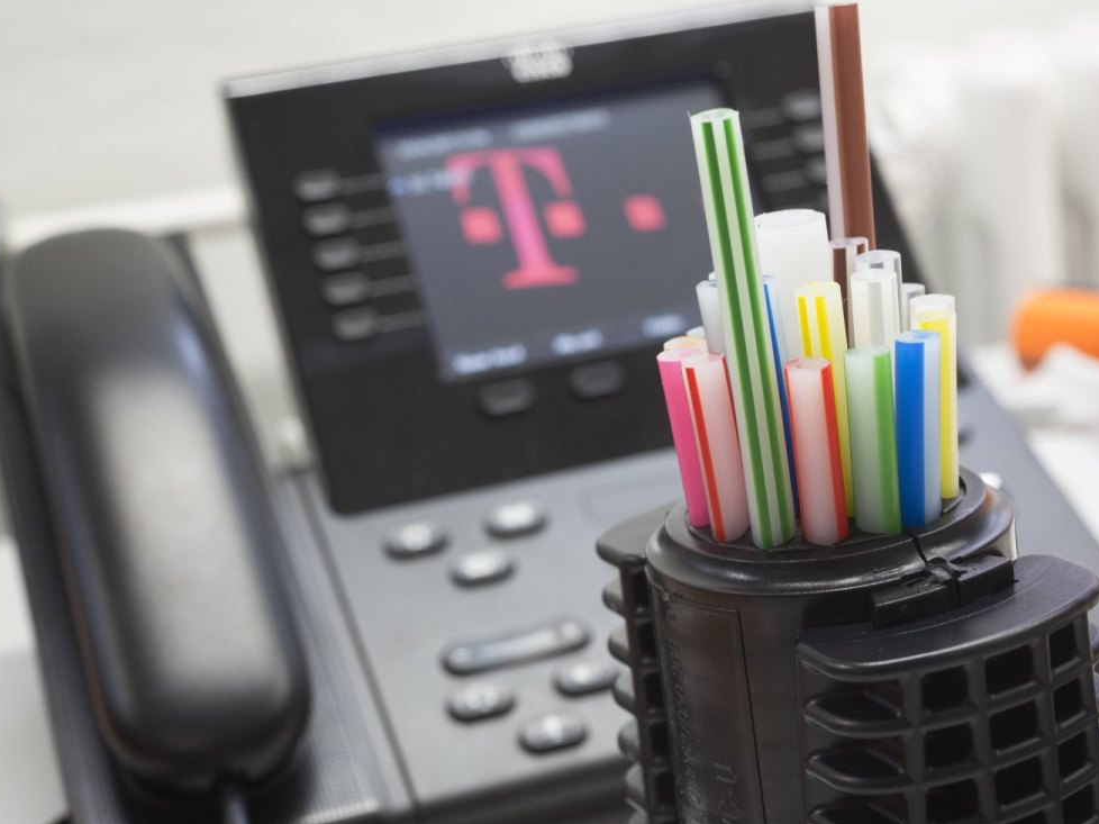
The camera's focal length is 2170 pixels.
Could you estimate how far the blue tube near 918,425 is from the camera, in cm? 40.7
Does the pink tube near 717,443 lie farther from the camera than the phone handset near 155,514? No.
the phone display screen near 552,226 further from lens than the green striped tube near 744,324 Yes.
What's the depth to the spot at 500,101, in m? 0.718
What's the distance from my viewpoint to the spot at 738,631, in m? 0.409
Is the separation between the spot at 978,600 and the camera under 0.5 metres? Yes.
